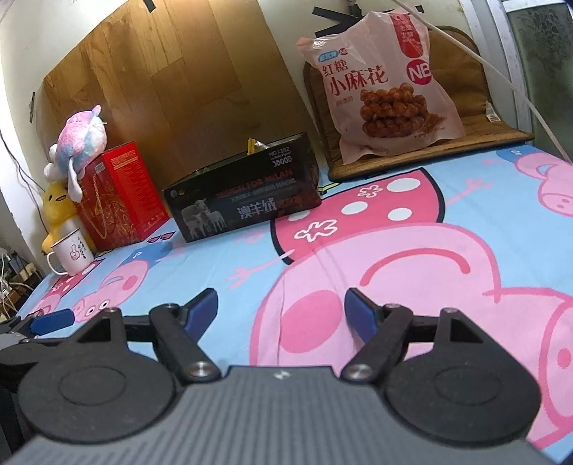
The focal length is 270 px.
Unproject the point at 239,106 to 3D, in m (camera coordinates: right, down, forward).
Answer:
(-0.077, -0.235, 0.457)

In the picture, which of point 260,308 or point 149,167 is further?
point 149,167

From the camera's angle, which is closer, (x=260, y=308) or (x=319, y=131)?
(x=260, y=308)

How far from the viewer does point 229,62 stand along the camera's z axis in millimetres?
411

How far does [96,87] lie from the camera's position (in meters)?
0.46

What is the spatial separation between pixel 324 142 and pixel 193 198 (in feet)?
0.89

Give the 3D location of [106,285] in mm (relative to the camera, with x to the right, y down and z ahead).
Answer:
(-265, 82, 340)

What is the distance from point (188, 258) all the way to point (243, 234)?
0.249ft

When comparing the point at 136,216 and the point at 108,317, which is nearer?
the point at 108,317

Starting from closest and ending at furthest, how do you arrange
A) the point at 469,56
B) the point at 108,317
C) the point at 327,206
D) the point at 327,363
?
the point at 108,317, the point at 327,363, the point at 327,206, the point at 469,56

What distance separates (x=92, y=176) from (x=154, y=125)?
0.566 feet

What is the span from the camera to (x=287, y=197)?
0.31m

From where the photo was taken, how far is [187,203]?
0.34m

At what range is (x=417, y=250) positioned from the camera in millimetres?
176

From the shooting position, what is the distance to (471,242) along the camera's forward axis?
0.16 meters

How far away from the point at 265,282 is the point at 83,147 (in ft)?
1.63

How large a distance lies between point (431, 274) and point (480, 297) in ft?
0.13

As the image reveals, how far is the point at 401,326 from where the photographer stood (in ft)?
0.25

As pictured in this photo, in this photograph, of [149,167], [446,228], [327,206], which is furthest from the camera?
[149,167]

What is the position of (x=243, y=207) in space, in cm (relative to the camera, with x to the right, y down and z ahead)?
(-4.6, -3.0, 32.8)

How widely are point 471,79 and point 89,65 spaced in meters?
0.85

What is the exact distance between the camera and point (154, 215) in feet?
1.71

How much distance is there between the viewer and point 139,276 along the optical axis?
1.063 feet
